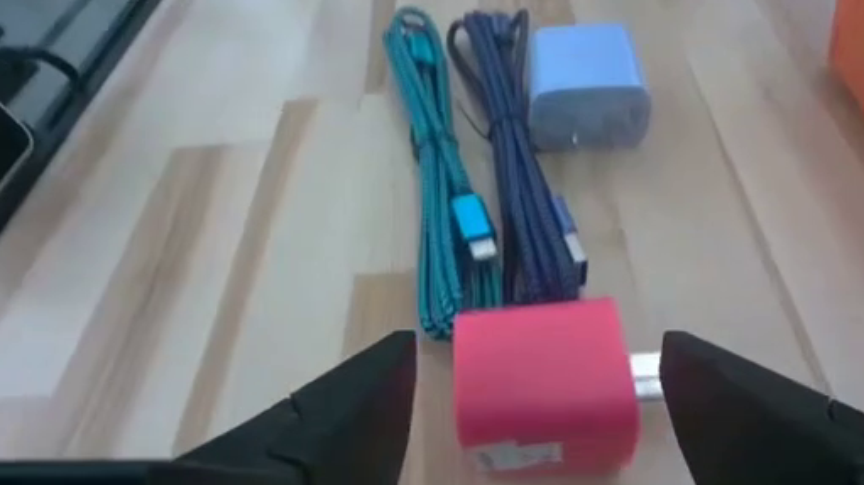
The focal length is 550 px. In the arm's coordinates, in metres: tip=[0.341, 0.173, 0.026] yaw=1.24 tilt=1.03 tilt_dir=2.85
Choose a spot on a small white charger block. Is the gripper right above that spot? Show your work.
Small white charger block: at (590, 108)
Spot straight below the gripper: (541, 353)
Error right in the image ≈ 0.023 m
Error up in the image ≈ 0.103 m
Image right, in the arm's axes = (cos(yaw), sin(yaw)) = (cos(1.24), sin(1.24)) = (0.325, 0.946)
Image up, in the arm's axes = (-sin(yaw), cos(yaw)) = (-0.946, 0.325)
Move = error right × image right + error up × image up = 0.023 × (0.325, 0.946) + 0.103 × (-0.946, 0.325) = (-0.090, 0.055) m
New position = tip + move = (0.341, 0.173) + (-0.090, 0.055) = (0.251, 0.228) m
Distance to move = √((-0.090)² + 0.055²) = 0.105 m
Lined up (within 0.02 m)? 0.105 ≥ 0.02, so no
